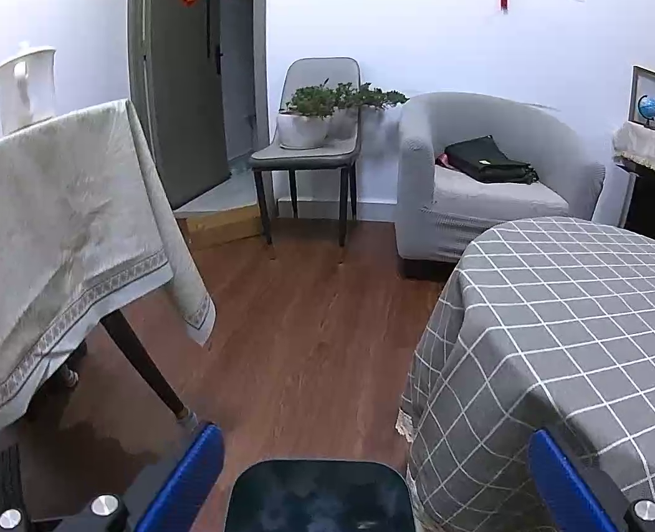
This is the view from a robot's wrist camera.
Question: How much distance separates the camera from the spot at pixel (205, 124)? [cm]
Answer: 260.4 cm

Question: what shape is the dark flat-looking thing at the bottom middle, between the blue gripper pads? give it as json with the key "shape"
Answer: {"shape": "rounded rectangle"}

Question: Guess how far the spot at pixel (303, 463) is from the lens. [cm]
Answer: 43.6 cm

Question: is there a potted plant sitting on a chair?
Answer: yes, there is

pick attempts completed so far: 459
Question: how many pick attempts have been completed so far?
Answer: 459 pick attempts

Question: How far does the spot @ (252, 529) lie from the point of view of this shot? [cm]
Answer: 43.1 cm

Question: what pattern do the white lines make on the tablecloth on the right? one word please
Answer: grid

